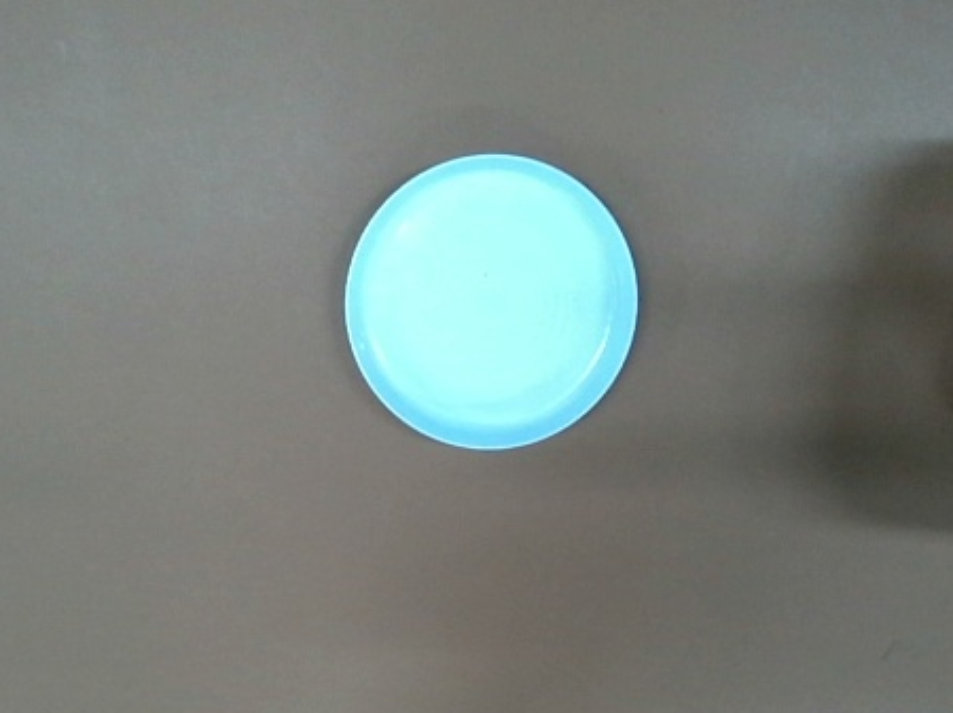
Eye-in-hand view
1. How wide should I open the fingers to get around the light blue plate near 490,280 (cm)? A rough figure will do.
about 19 cm
